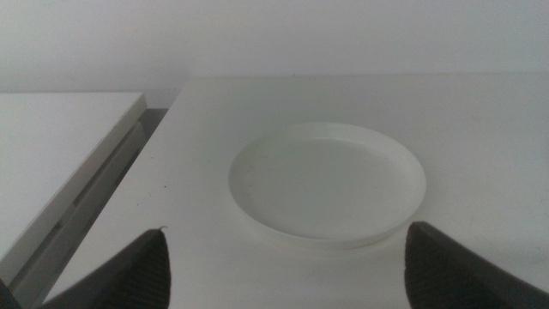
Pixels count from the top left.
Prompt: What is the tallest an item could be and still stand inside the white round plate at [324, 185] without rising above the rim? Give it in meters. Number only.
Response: 0.015

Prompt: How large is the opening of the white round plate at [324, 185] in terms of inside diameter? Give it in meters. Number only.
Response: 0.177

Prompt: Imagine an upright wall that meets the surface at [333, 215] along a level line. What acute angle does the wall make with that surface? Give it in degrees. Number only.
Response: 90

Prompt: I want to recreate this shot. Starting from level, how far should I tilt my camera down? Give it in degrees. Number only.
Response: 34

